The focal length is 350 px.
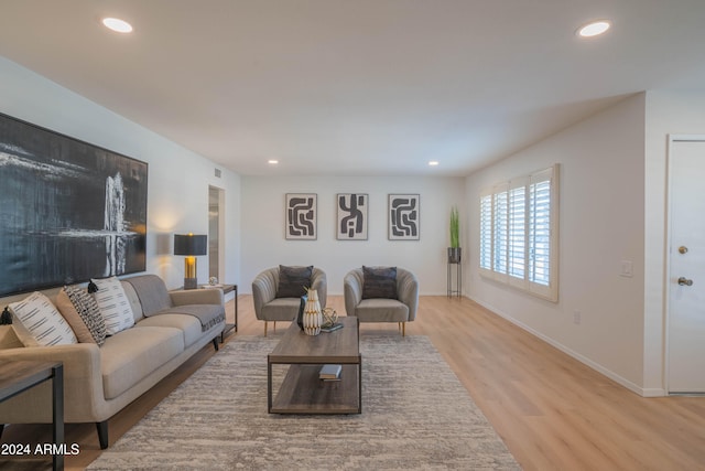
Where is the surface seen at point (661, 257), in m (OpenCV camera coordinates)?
(2.54, 0.18, 2.88)

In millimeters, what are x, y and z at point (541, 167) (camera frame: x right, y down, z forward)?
(2362, -854, 4387)

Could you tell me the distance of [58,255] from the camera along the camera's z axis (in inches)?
111

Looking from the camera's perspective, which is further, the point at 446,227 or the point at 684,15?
the point at 446,227

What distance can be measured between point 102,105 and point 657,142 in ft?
16.0

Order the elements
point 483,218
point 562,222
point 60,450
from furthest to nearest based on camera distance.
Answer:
point 483,218
point 562,222
point 60,450

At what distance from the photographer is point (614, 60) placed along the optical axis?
2350mm

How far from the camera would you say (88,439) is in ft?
7.23

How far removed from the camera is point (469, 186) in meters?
7.08

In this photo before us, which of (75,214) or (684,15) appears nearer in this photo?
(684,15)

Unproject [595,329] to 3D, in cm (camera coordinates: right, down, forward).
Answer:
(238, 92, 344)

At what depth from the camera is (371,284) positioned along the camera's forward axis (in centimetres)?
475

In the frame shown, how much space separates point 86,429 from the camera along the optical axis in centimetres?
231

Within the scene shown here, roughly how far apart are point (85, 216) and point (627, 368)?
490 cm

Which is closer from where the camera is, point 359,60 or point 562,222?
point 359,60

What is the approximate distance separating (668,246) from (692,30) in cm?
165

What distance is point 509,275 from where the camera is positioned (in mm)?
5199

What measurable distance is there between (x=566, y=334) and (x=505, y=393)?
1.50 meters

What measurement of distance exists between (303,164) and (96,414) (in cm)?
460

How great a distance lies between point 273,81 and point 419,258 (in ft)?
17.2

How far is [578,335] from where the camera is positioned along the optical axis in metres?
3.67

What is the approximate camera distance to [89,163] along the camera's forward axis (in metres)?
3.13

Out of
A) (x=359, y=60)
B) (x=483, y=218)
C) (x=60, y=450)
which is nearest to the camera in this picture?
(x=60, y=450)
